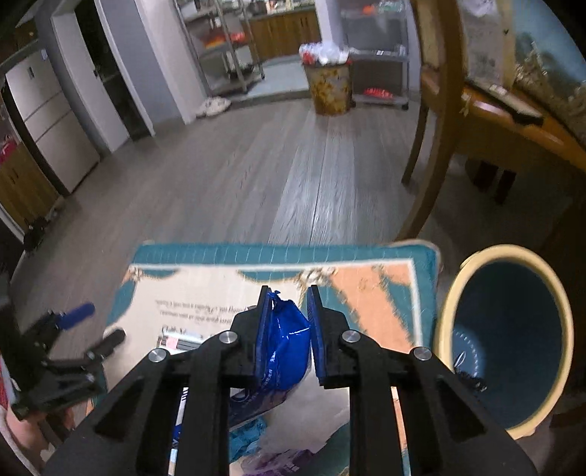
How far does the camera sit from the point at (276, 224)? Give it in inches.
The point at (276, 224) sits about 27.0 inches away.
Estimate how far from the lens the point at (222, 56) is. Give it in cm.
I'd say 175.9 centimeters.
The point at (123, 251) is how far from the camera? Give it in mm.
764 millimeters.
